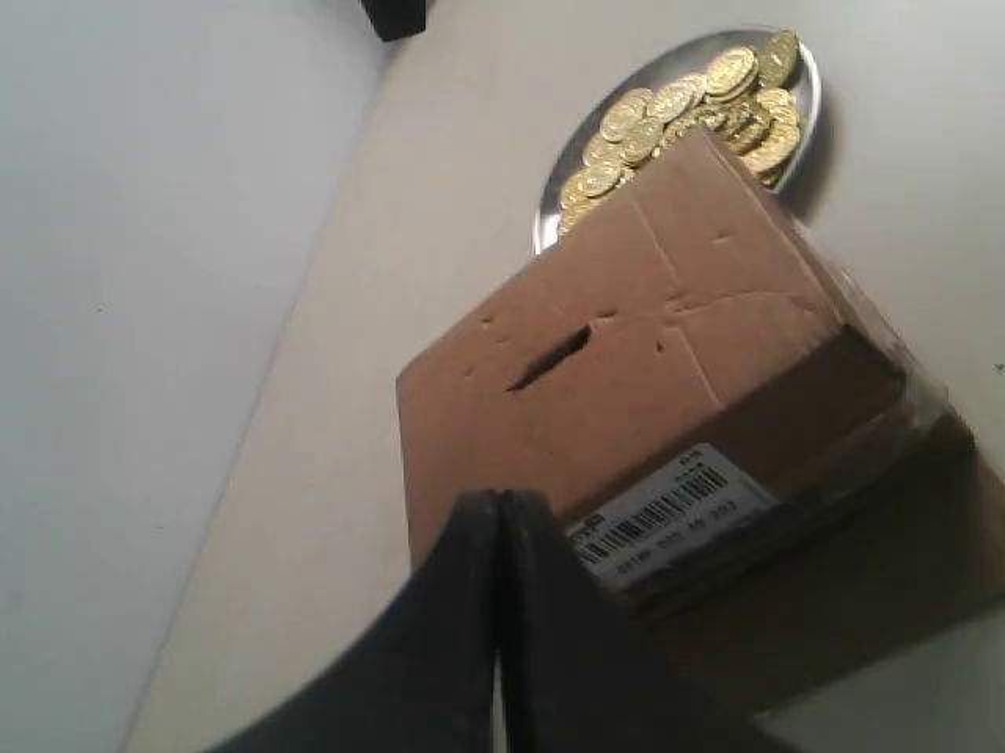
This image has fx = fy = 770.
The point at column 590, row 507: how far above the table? approximately 101 mm
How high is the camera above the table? approximately 308 mm
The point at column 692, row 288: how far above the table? approximately 105 mm
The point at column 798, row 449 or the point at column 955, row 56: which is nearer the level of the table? the point at column 955, row 56
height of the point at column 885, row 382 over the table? approximately 75 mm
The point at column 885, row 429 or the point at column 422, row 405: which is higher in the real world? the point at column 422, row 405
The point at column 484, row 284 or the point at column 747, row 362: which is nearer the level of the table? the point at column 484, row 284
